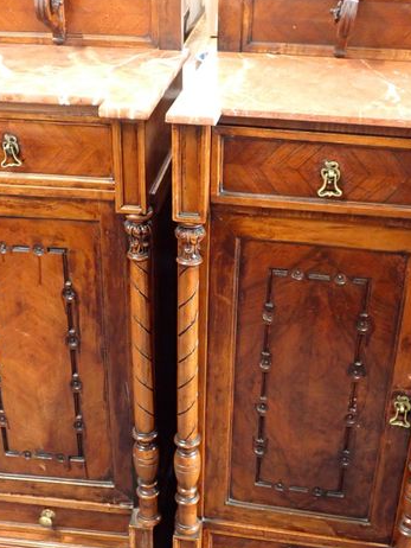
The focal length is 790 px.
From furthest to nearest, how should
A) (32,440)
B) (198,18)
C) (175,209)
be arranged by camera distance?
(198,18) → (32,440) → (175,209)

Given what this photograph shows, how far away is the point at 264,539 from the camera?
5.79ft

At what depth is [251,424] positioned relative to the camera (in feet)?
5.44

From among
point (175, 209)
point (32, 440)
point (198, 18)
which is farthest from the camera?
point (198, 18)

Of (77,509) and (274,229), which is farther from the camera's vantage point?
(77,509)

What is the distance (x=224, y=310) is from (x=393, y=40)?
2.13 ft

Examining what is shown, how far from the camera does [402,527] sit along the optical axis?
1.63m

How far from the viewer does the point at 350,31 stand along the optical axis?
156 centimetres

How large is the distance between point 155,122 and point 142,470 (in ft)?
2.40

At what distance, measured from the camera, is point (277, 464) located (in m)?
1.68

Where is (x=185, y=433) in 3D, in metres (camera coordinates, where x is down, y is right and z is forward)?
(0.33, -0.04, 1.62)

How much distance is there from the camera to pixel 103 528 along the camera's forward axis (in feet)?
6.07

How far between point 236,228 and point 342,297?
24 cm

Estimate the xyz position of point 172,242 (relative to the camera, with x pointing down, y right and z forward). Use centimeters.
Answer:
(-7, -8, 179)

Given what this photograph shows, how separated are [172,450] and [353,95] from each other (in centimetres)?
97

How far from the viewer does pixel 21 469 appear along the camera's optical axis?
181cm

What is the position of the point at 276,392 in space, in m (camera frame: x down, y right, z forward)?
(0.24, 0.15, 1.62)

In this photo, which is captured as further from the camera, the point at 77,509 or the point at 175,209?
the point at 77,509

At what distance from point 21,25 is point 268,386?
94 centimetres

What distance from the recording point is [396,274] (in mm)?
1461

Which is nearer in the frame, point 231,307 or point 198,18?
point 231,307

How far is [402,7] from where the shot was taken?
1601 millimetres

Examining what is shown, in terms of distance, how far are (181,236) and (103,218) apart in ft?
0.59
